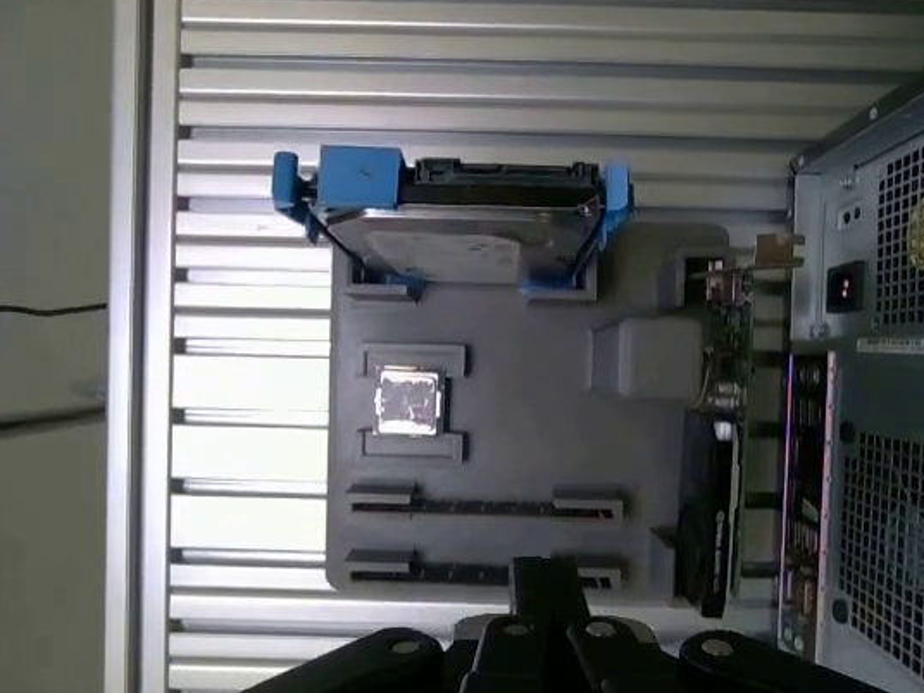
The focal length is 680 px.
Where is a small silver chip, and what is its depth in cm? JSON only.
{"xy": [409, 395], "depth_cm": 35.9}
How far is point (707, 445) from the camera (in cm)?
30.6
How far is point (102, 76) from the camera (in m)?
1.18
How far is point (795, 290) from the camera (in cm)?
36.8
